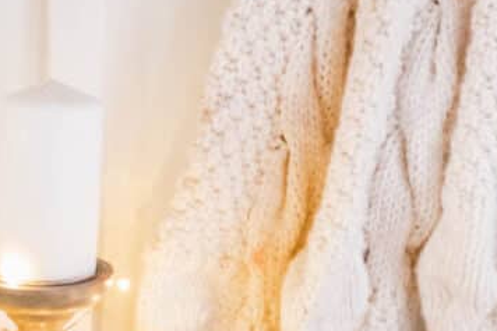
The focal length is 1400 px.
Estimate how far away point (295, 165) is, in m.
0.999
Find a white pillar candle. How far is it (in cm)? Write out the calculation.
Pixel: (49, 187)
Edge pixels: (41, 281), (57, 84)
Apparent span = √((57 - 41)² + (281 - 84)²) = 198 px
Physical span ≈ 12.5 cm
Distance from the camera = focal length · physical span / apparent span = 1400 · 12.5 / 198 = 88.4 cm
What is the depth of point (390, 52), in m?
0.955
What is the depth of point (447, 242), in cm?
95.9
